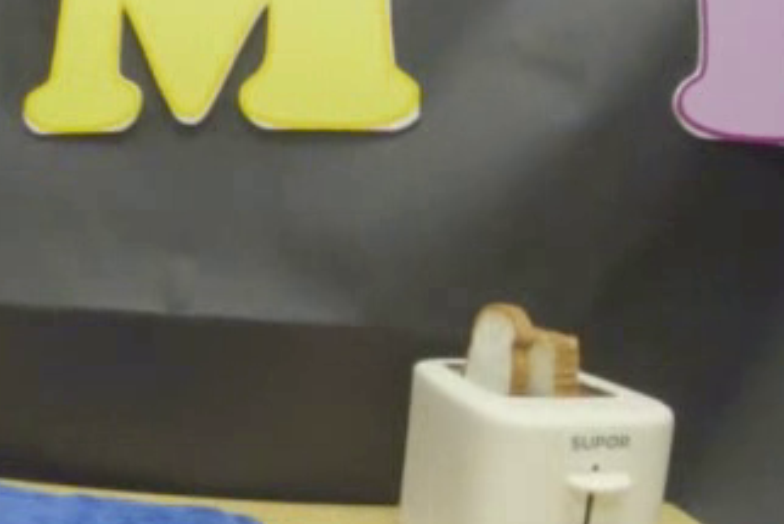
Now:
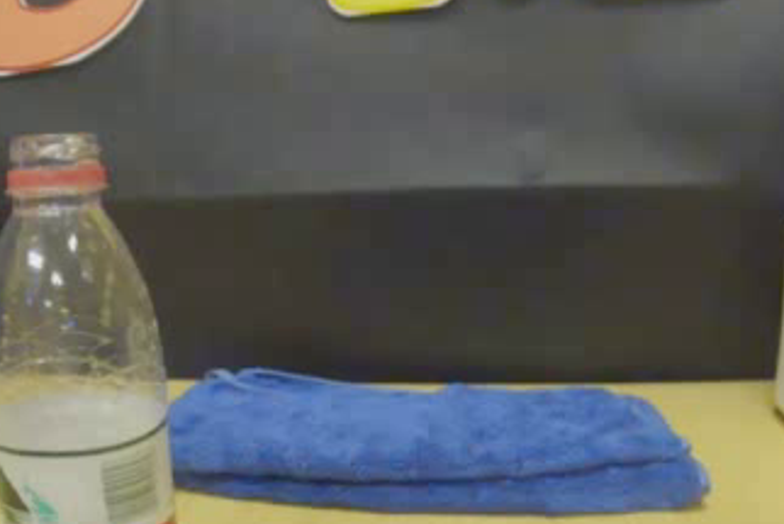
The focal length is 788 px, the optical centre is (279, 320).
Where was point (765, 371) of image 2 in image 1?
[394, 500]
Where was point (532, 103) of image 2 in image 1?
[182, 230]
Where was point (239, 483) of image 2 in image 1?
out of view
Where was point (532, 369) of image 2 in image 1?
[164, 479]
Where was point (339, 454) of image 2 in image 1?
out of view
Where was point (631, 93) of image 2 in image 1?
[277, 227]
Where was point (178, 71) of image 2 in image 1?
out of view
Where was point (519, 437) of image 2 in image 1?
out of view
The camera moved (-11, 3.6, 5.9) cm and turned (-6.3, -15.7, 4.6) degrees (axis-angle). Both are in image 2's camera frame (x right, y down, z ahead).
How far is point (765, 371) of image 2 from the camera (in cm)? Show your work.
Same point in image 1: (394, 500)
Lens distortion: too large to triangulate
Depth ≈ 55.0 cm
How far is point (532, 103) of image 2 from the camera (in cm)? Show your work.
Same point in image 1: (182, 230)
Lens distortion: too large to triangulate
Depth ≈ 57.0 cm
